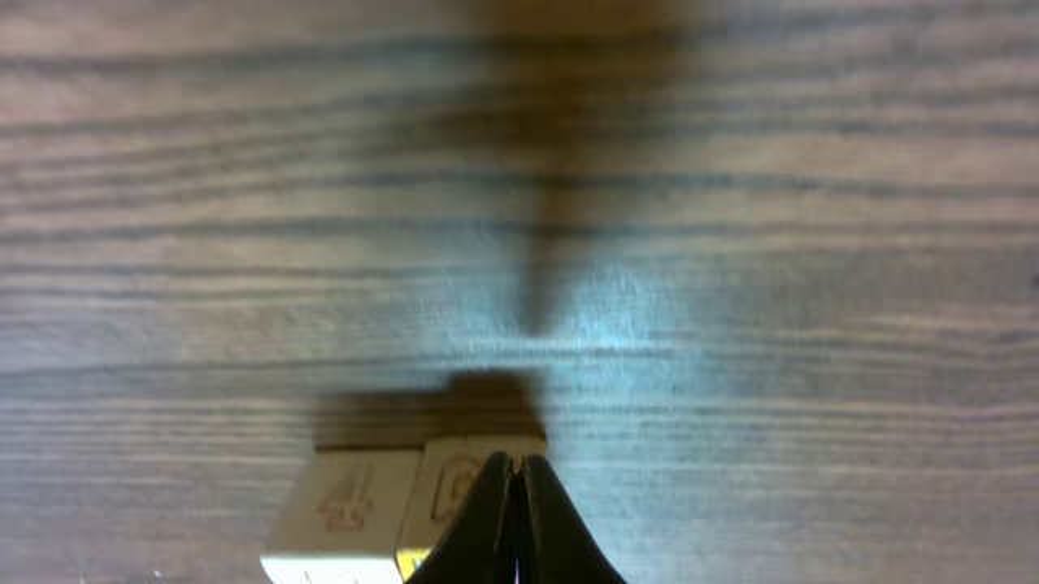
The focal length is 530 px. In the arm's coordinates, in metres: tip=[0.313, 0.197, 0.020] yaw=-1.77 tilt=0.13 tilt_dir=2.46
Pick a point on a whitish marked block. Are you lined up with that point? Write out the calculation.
Whitish marked block: pixel (333, 537)
Spot straight below the gripper: (522, 383)
Error right in the picture ≈ -0.039 m
Error up in the picture ≈ -0.023 m
Picture right, in the arm's axes = (cos(yaw), sin(yaw)) = (cos(-1.77), sin(-1.77)) = (-0.198, -0.980)
Picture up, in the arm's axes = (-sin(yaw), cos(yaw)) = (0.980, -0.198)
Move = error right · picture right + error up · picture up = -0.039 · (-0.198, -0.980) + (-0.023) · (0.980, -0.198) = (-0.015, 0.043) m
Goal = tip + move = (0.313, 0.197) + (-0.015, 0.043) = (0.298, 0.240) m
Length of the move = √((-0.015)² + 0.043²) = 0.046 m
Lined up (within 0.02 m)? 0.046 ≥ 0.02, so no
